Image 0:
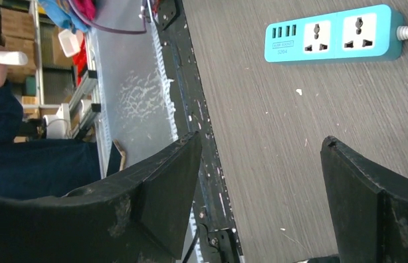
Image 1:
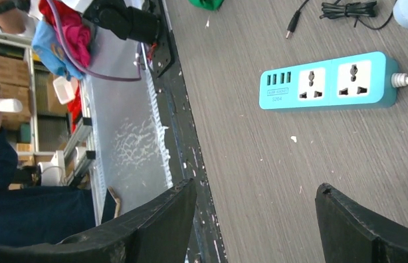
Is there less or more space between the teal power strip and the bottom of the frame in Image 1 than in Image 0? less
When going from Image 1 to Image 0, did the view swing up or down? down
